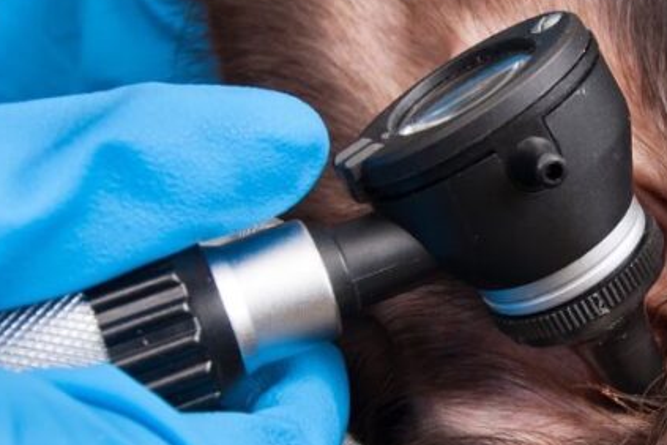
Please tell me how long the otoscope lens seen at 464,92 is.
2.4 cm

Please tell me how long the otoscope head is.
5.9 cm

How wide is the otoscope head where the fingers would close on it?
3.7 cm

